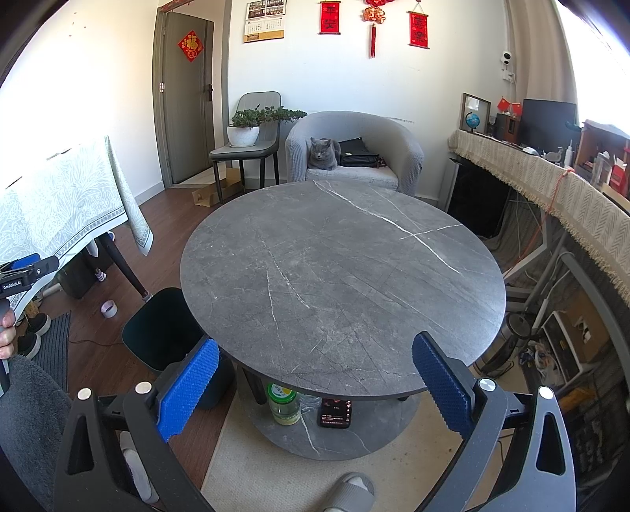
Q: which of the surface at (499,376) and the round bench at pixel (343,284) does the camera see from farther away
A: surface at (499,376)
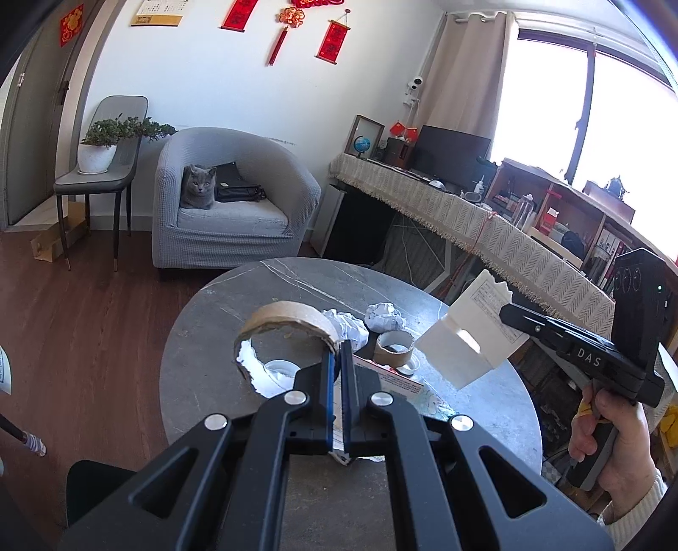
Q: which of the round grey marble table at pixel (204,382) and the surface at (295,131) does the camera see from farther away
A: surface at (295,131)
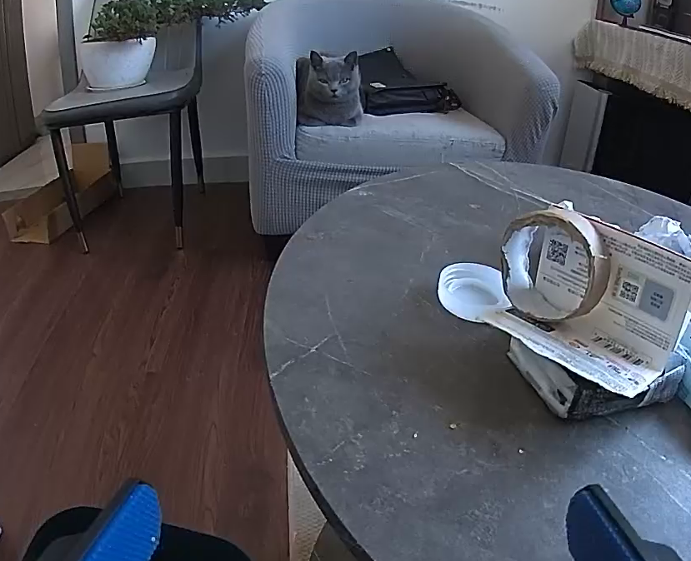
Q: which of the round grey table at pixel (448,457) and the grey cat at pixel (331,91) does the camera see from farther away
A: grey cat
